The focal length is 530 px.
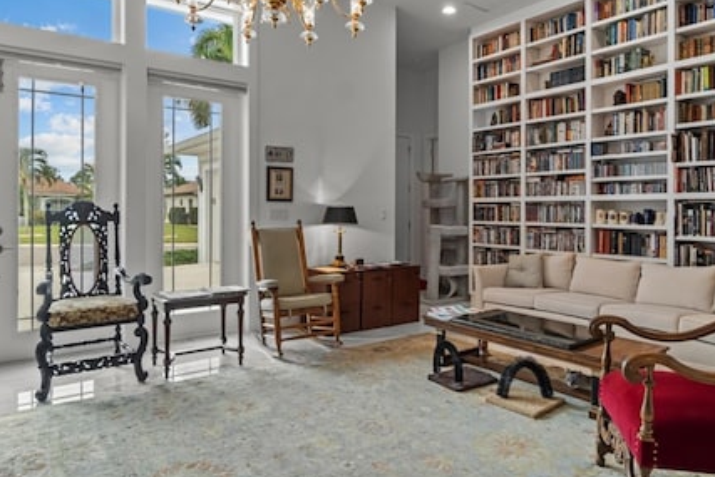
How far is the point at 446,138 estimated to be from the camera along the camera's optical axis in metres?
7.25

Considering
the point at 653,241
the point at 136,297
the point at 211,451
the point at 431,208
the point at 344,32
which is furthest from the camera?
the point at 431,208

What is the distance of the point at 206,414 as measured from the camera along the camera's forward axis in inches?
125

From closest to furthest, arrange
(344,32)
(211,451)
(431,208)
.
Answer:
(211,451)
(344,32)
(431,208)

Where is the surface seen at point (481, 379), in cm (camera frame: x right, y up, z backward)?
(85, -95, -361)

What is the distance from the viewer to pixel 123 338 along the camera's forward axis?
4680mm

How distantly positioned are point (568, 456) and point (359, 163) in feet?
12.8

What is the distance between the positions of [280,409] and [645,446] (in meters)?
2.08

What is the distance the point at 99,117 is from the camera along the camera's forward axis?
14.8ft

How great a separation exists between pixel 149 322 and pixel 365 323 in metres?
1.95

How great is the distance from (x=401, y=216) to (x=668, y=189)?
4.29m

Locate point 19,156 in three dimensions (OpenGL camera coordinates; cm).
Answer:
(-256, 63, -424)

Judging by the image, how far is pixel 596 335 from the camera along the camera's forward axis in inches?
98.9

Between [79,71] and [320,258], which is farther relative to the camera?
[320,258]

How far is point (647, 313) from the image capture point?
385 cm

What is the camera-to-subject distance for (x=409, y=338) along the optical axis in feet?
16.2

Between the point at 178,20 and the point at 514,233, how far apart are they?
13.7 feet

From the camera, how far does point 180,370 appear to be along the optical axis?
4032 mm

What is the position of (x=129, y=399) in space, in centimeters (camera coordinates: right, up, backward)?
(-139, -98, -345)

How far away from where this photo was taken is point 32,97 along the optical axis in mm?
4263

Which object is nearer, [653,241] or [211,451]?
[211,451]

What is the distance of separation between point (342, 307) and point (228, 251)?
1.20 meters

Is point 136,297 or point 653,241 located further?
point 653,241
